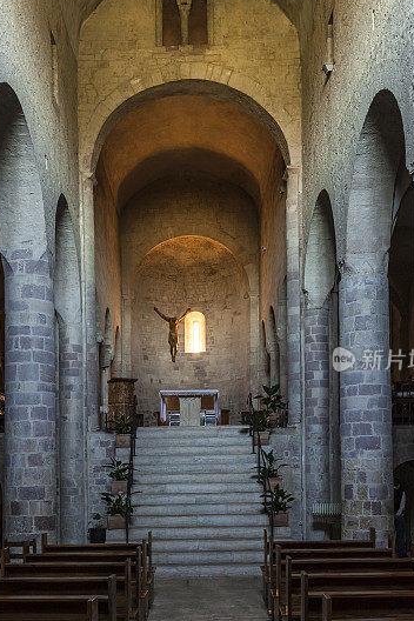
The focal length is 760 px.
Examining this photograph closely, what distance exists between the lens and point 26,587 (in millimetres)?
5623

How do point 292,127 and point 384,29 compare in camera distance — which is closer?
point 384,29

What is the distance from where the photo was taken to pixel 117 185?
22612 millimetres

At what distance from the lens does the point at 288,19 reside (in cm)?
1603

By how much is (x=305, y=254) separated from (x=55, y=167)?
504cm

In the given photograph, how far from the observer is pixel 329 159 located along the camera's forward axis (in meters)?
12.9

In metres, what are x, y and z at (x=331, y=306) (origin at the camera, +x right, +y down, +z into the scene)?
(2.39, -0.07, 14.69)

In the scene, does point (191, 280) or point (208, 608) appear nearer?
point (208, 608)

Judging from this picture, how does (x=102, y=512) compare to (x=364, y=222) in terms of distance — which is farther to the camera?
(x=102, y=512)

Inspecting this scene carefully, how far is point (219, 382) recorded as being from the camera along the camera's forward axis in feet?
87.7

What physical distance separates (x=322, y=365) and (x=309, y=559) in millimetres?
8188

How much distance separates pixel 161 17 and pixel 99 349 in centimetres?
820

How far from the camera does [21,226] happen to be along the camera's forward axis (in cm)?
1114

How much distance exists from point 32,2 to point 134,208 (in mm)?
14089

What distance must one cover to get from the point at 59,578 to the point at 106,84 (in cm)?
1227

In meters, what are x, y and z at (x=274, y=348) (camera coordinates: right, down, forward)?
(1.87, 1.06, 21.00)

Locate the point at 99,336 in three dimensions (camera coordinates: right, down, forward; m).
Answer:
(-2.41, 0.60, 17.05)

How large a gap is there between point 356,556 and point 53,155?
8265 mm

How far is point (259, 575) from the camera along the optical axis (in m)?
10.9

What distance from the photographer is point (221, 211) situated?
83.3ft

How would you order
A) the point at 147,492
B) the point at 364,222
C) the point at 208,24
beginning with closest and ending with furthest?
the point at 364,222
the point at 147,492
the point at 208,24

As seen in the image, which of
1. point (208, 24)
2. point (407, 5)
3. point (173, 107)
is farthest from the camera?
point (173, 107)

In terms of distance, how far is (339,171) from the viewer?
12140mm
